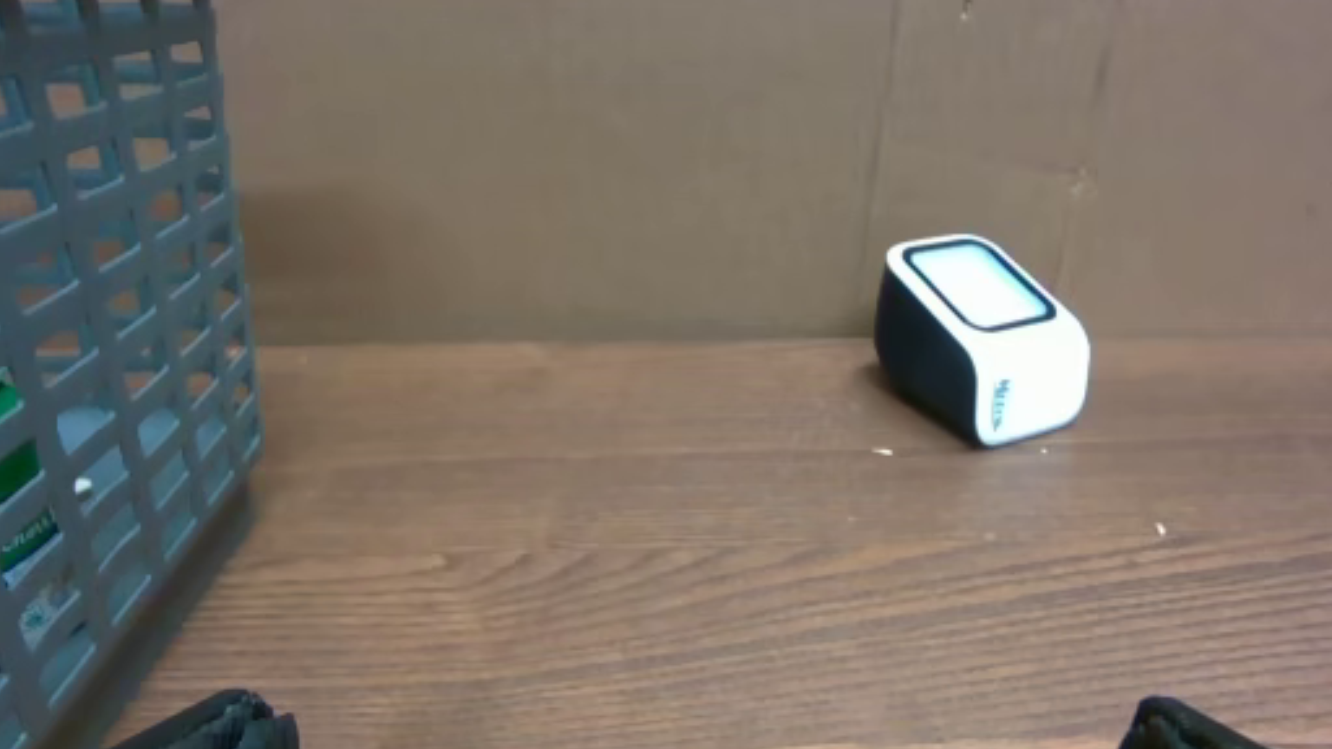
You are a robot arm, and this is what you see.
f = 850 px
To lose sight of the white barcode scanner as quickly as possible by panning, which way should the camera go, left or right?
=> left
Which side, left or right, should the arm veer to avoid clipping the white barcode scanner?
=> left
